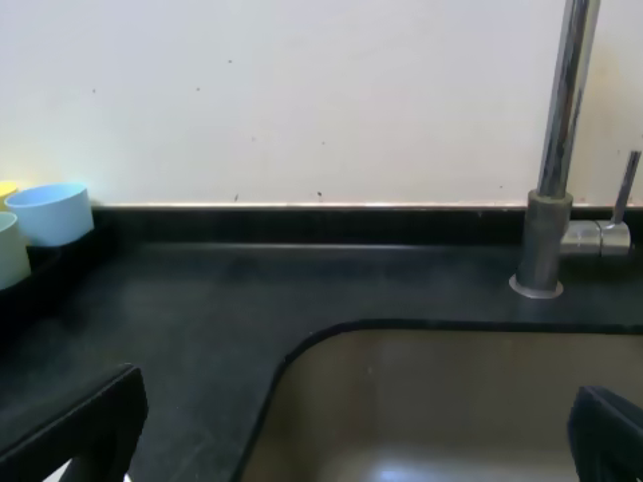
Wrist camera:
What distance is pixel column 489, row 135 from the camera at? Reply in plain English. Approximately 41.1 centimetres.
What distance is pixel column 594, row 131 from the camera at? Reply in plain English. Approximately 39.5 centimetres.
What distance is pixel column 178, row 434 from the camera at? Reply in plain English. Approximately 27.0 centimetres.
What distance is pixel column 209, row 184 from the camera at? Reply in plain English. Approximately 48.2 centimetres.
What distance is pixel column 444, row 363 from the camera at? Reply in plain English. Approximately 35.2 centimetres.
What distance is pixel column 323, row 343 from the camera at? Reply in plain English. Approximately 34.1 centimetres.
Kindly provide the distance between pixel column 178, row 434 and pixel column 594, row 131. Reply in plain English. Roughly 42.9 centimetres in a straight line.
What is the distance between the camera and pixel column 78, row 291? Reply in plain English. Roughly 43.3 centimetres.
